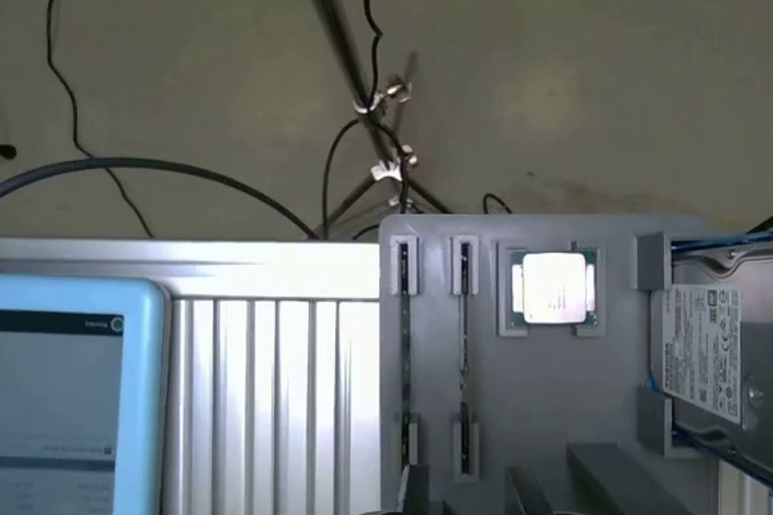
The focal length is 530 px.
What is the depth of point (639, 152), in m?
1.185
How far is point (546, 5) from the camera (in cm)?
119.5
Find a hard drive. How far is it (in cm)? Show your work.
Position in the image: (749, 341)
Opposite edges: (748, 243), (750, 474)
Size in pixels = √((750 - 748)² + (474 - 243)²) = 231 px
Real size ≈ 10.2 cm
Distance = focal length × real size / size in pixels = 530 × 10.2 / 231 = 23.4 cm
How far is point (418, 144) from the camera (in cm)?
118.5
